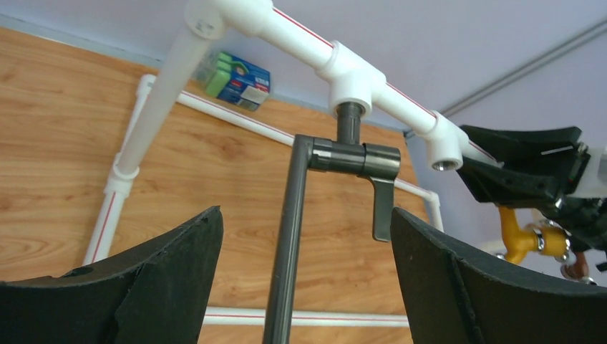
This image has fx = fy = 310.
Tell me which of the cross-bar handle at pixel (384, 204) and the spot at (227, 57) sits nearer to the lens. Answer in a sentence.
Between the cross-bar handle at pixel (384, 204) and the spot at (227, 57), the one closer to the camera is the cross-bar handle at pixel (384, 204).

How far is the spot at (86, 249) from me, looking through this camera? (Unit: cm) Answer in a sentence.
The distance between the lens and the spot at (86, 249) is 42.6 cm.

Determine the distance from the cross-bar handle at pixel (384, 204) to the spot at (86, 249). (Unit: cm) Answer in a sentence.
Measured point to point, the cross-bar handle at pixel (384, 204) and the spot at (86, 249) are 41.9 cm apart.

